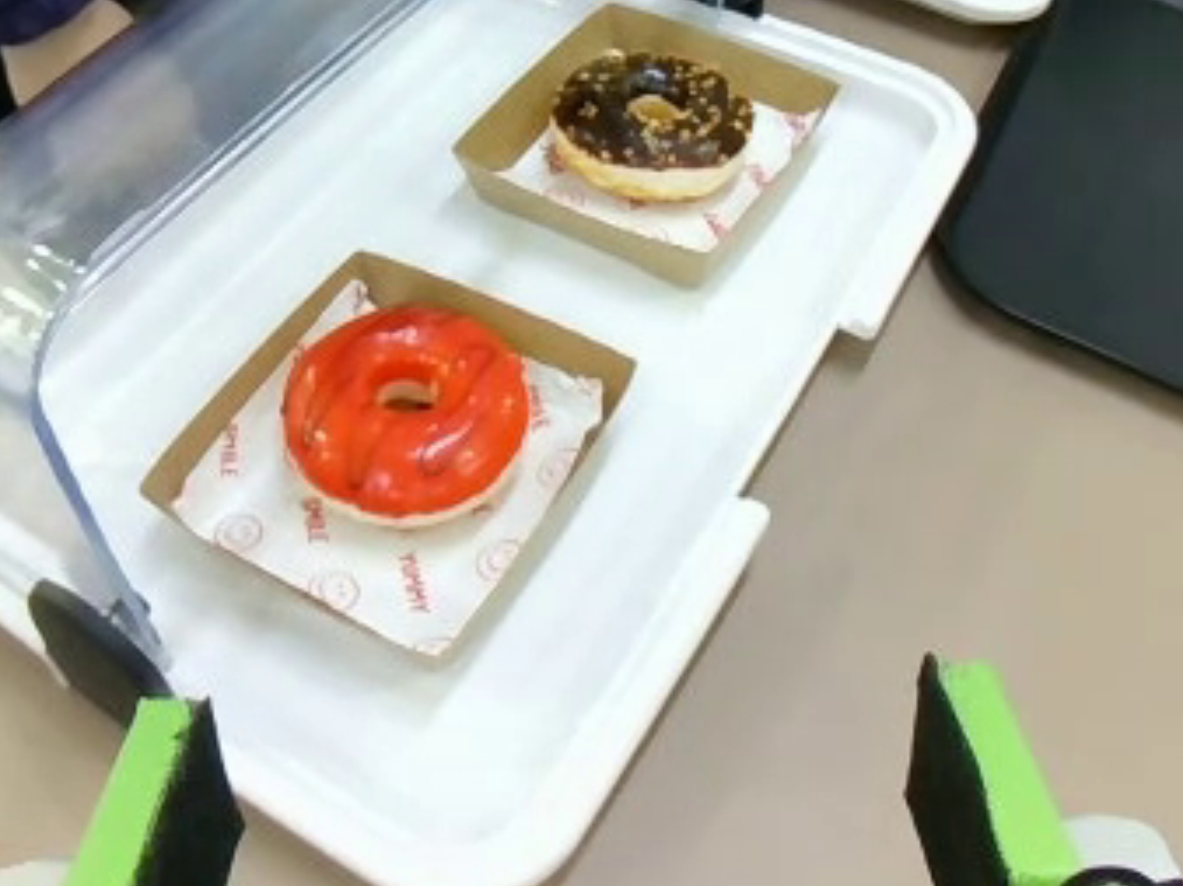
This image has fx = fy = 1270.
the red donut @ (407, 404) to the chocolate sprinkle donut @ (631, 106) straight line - 20 cm
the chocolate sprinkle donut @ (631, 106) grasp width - 9 cm
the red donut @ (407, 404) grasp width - 9 cm
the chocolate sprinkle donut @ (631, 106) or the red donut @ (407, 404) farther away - The chocolate sprinkle donut
